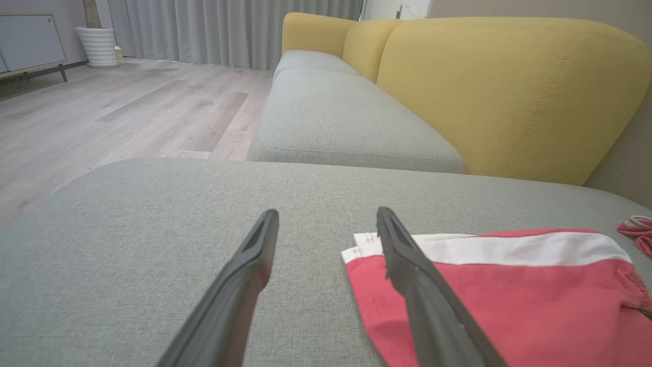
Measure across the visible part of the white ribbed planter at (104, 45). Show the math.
Real span ≈ 28.4 cm
Edges: (84, 48), (115, 44)
Apparent span = √((115 - 84)² + (48 - 44)²) = 31 px
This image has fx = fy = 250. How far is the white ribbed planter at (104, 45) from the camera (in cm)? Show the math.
Depth = focal length · real span / apparent span = 250 · 28.4 / 31 = 229.0 cm
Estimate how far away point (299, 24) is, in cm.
241.1
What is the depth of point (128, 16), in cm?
286.3
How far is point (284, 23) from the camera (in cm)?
243.3
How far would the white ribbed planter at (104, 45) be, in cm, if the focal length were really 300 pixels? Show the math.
Depth = focal length · real span / apparent span = 300 · 28.4 / 31 = 274.8 cm
